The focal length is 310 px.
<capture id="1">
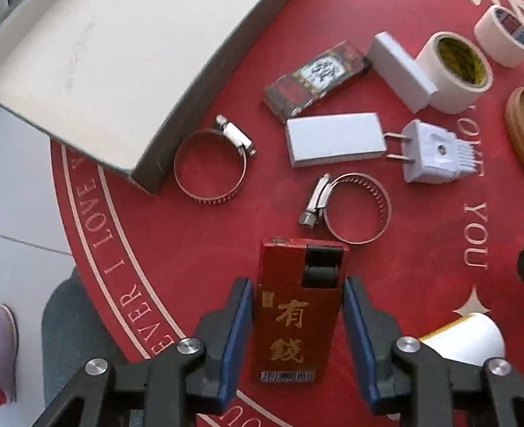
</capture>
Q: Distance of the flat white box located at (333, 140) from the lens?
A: Approximately 152 millimetres.
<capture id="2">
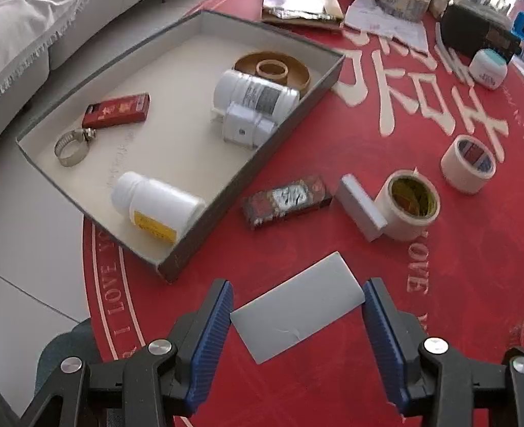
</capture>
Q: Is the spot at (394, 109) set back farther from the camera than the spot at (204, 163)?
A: Yes.
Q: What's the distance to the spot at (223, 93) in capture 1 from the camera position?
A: Approximately 168 millimetres.
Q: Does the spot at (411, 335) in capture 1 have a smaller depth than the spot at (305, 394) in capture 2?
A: Yes.
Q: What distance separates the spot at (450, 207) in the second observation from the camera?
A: Approximately 252 millimetres.
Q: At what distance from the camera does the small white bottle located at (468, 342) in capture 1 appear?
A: Approximately 111 millimetres.
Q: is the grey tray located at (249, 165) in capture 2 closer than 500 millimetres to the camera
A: Yes.
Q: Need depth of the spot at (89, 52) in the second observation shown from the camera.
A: Approximately 1103 millimetres.
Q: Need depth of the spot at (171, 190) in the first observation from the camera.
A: Approximately 155 millimetres.
